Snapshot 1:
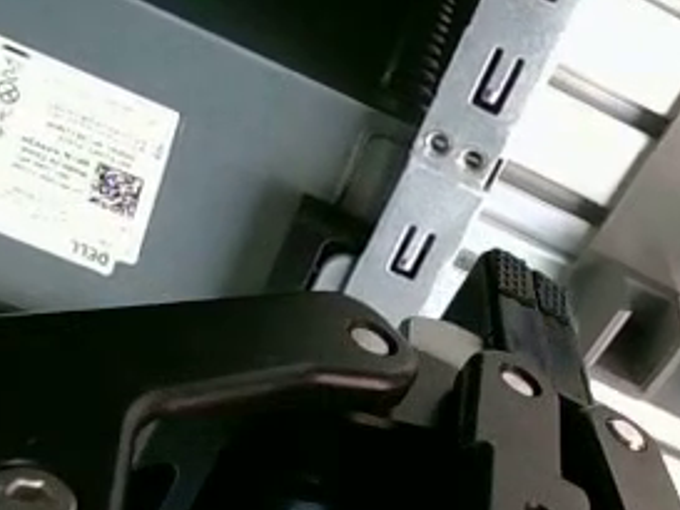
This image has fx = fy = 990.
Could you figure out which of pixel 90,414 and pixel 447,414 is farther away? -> Pixel 447,414.
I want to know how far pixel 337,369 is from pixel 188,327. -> 1.7 cm.
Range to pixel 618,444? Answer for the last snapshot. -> 11.9 cm.
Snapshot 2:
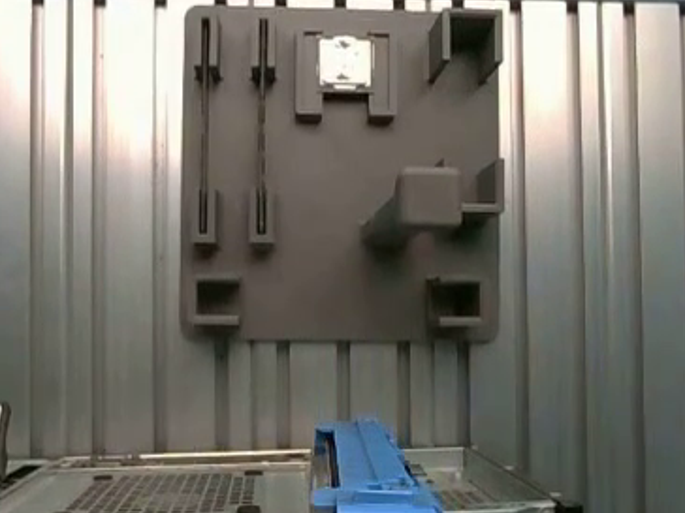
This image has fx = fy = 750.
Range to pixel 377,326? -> 48.4 cm.
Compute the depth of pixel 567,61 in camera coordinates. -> 52.0 cm.
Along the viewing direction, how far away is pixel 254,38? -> 48.5 cm.
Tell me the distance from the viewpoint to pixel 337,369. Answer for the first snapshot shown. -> 10.8 cm.
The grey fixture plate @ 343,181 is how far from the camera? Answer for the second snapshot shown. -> 48.9 cm.
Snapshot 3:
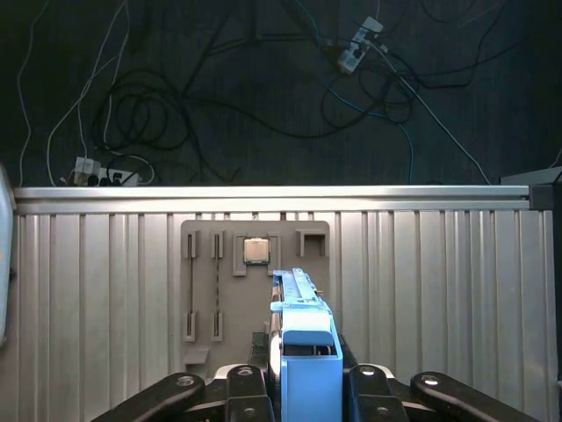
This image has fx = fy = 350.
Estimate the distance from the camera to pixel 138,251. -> 48.2 cm.
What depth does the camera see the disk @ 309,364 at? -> 11.6 cm.
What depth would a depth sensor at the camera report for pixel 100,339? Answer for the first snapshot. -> 9.5 cm.
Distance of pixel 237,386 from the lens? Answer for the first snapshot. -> 9.7 cm.
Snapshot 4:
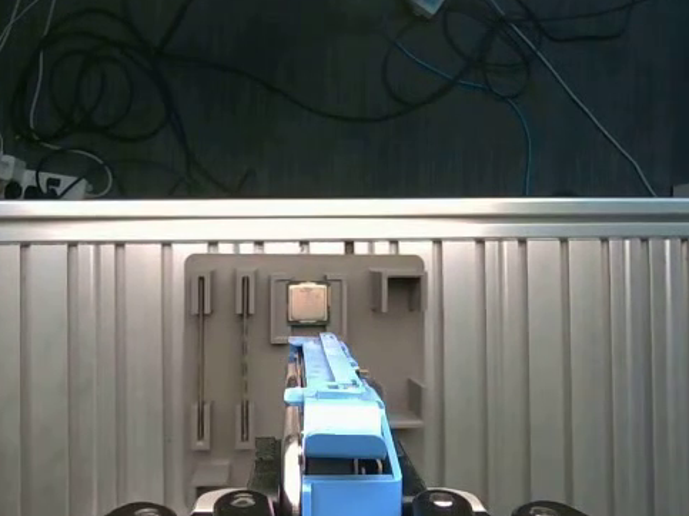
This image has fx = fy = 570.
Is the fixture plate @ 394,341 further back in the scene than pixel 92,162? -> No.
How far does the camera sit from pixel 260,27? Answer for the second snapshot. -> 47.8 cm.
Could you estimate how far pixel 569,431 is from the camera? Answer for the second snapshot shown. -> 49.3 cm.
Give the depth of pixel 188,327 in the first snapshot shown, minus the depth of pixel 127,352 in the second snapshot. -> -37.1 cm.
